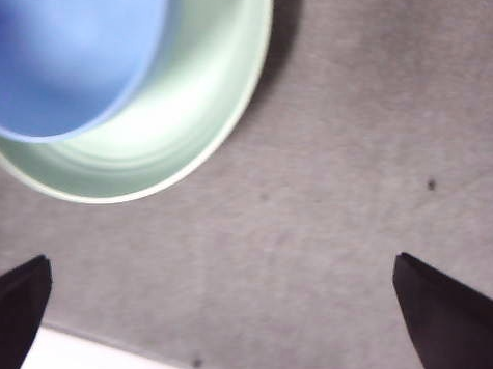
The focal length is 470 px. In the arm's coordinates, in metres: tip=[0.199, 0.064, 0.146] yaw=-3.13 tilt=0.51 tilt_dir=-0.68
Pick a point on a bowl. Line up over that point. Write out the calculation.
Bowl: at (48, 19)
Spot straight below the gripper: (320, 203)
Error right in the picture: about -0.160 m
Error up in the picture: about 0.101 m
Picture right, in the arm's axes = (cos(yaw), sin(yaw)) = (cos(-3.13), sin(-3.13)) = (-1.000, -0.012)
Picture up, in the arm's axes = (-sin(yaw), cos(yaw)) = (0.012, -1.000)
Move = error right * picture right + error up * picture up = -0.160 * (-1.000, -0.012) + 0.101 * (0.012, -1.000) = (0.161, -0.099) m
Goal = tip + move = (0.199, 0.064) + (0.161, -0.099) = (0.360, -0.035) m
Distance to move = sqrt(0.161^2 + (-0.099)^2) = 0.189 m
Lined up before moving (within 0.02 m)? 0.189 >= 0.02, so no
